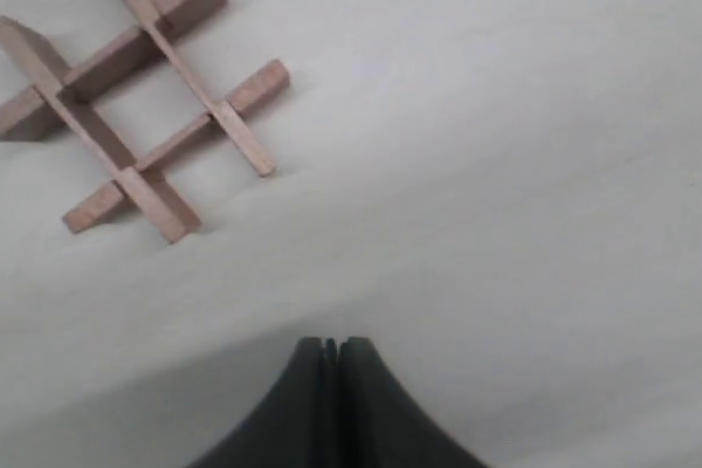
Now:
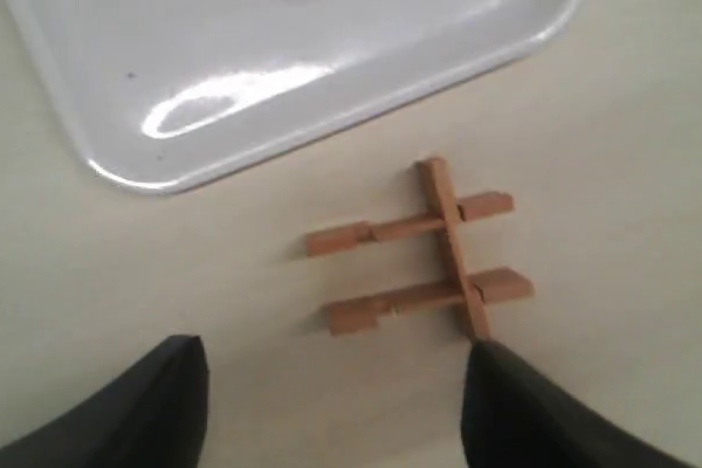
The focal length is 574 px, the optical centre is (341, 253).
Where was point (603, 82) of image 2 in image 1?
out of view
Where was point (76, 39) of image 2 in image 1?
out of view
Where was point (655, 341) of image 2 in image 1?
[523, 178]
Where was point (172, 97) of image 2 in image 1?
out of view
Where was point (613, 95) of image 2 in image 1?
out of view
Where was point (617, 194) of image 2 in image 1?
out of view
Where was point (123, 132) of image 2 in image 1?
out of view
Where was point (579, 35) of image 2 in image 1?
out of view
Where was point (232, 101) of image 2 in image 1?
out of view
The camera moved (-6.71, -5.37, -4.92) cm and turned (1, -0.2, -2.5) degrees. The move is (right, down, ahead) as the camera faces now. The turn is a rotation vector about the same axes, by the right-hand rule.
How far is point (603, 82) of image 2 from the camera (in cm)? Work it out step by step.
Same point in image 1: out of view, so can't triangulate
Estimated depth ~ 22.0 cm
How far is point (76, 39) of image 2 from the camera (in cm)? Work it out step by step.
Same point in image 1: out of view, so can't triangulate
Estimated depth ~ 21.1 cm
